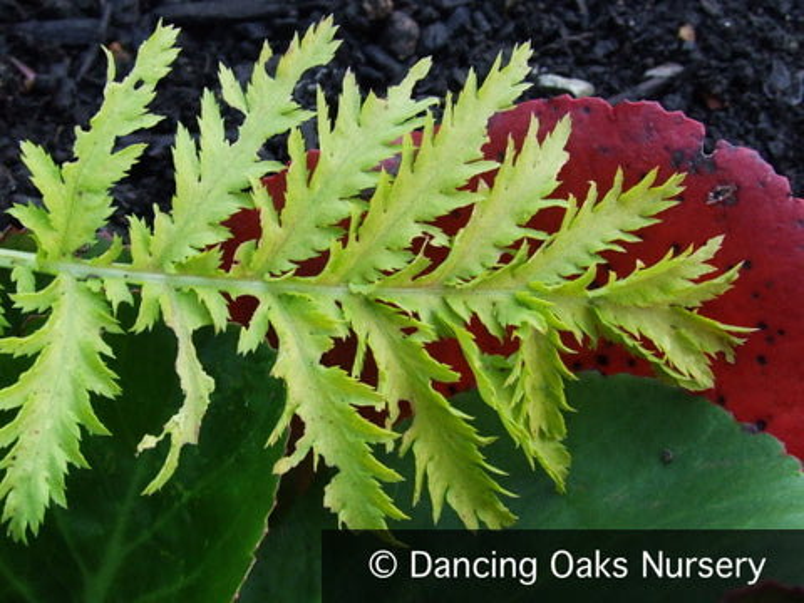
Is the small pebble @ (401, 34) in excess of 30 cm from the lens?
yes
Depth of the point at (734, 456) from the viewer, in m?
0.305 m
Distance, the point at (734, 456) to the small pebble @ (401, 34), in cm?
14.5 cm
